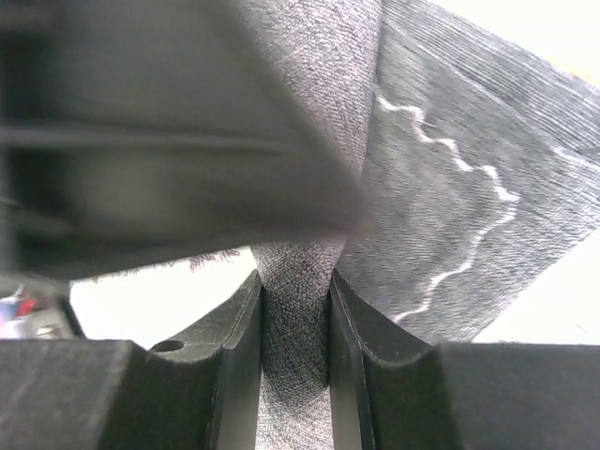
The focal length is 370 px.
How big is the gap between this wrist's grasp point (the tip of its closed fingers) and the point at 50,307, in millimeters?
296

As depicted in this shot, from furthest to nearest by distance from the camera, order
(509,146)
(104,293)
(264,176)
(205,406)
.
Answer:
(104,293), (509,146), (264,176), (205,406)

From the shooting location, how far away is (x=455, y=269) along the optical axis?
0.128m

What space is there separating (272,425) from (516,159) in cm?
12.1

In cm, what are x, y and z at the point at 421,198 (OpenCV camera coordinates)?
(4.3, -1.1, 12.9)

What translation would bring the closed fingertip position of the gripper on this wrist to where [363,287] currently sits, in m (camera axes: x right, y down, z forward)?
(0.027, 0.004, 0.000)

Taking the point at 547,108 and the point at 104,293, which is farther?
the point at 104,293

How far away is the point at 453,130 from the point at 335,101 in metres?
0.040

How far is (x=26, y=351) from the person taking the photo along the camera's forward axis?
0.034 m

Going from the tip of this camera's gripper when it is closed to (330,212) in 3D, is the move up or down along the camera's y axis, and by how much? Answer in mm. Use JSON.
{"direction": "up", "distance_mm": 23}

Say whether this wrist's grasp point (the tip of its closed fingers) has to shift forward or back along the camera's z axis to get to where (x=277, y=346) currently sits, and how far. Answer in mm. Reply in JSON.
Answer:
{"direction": "back", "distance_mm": 27}

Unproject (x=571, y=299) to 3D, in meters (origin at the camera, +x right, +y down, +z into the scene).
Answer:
(0.086, 0.022, 0.115)

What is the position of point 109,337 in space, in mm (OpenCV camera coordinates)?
(-151, 85, 288)

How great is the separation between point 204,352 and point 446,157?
3.87 inches

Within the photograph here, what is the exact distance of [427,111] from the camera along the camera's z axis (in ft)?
0.403

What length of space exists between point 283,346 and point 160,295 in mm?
144

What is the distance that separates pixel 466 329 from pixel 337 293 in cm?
5.5

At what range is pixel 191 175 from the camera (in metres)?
0.082

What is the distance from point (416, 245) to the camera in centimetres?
13.3

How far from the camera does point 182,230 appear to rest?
8.1 cm

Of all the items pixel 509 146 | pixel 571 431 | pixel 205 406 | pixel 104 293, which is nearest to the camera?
pixel 571 431

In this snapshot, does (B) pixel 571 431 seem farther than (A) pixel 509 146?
No

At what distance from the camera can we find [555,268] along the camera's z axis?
0.115 meters

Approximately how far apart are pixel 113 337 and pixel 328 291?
0.232 meters

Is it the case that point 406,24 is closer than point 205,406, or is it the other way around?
point 205,406

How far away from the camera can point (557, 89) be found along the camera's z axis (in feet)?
0.342

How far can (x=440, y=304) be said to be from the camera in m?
0.134
